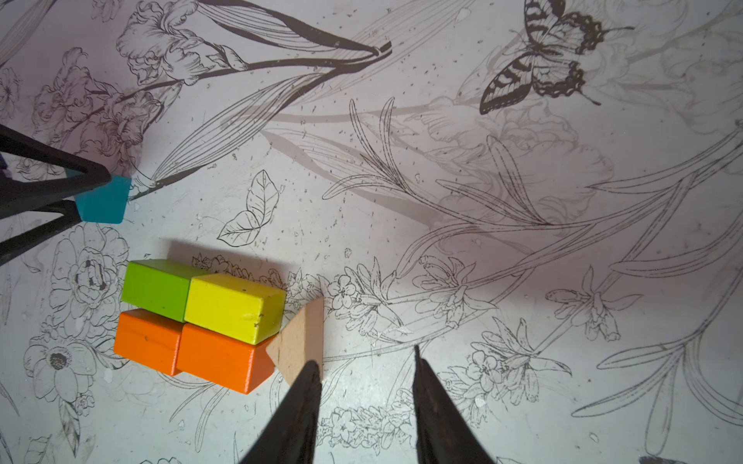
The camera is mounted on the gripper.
the yellow brick near (236, 306) depth along approach from the gripper tips: 7 cm
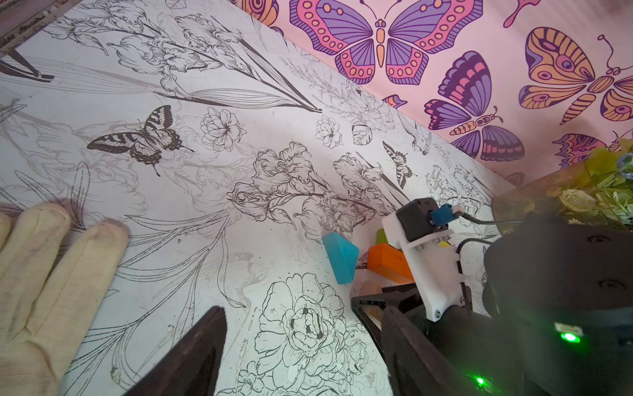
the skewed orange block depth along approach from the gripper tips: 16 cm
